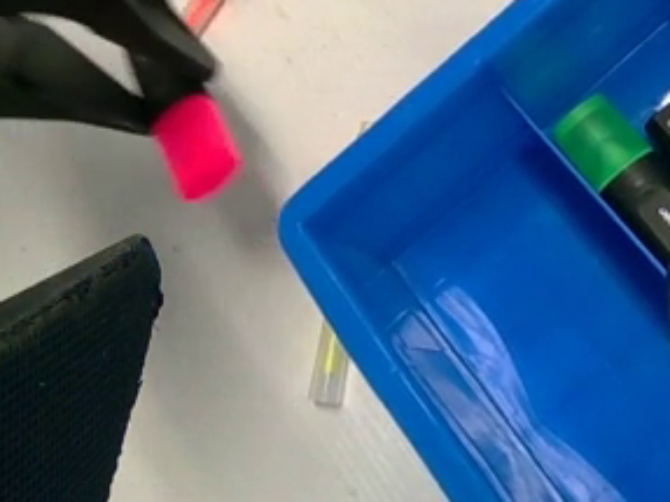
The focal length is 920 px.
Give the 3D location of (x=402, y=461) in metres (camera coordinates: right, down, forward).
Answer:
(0.028, 0.082, 0.370)

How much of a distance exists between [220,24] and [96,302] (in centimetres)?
34.0

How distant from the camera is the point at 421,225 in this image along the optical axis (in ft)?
1.193

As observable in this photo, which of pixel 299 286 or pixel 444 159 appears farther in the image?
pixel 299 286

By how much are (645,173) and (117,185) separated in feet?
0.830

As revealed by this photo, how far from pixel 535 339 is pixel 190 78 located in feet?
0.538

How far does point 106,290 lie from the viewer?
0.133 metres

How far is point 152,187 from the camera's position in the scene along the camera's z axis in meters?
0.446

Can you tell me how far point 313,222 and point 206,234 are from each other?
0.403 ft

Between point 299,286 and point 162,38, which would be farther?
point 299,286

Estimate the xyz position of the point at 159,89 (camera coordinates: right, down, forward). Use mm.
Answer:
(-64, -60, 346)

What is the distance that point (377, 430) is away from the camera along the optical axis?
0.377 m

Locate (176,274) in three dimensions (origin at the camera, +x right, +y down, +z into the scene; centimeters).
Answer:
(-7.1, 1.0, 43.2)

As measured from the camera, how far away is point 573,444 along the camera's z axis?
339 millimetres

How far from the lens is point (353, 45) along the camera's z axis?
415 millimetres

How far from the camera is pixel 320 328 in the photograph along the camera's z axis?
1.299 ft

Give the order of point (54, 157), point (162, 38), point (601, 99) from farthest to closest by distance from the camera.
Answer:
point (54, 157)
point (601, 99)
point (162, 38)

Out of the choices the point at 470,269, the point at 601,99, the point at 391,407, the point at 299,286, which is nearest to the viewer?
the point at 391,407

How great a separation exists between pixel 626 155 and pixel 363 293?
0.365 ft

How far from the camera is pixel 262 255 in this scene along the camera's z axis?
1.359 feet

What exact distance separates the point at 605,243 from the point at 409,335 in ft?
0.277

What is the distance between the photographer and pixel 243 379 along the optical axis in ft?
1.336
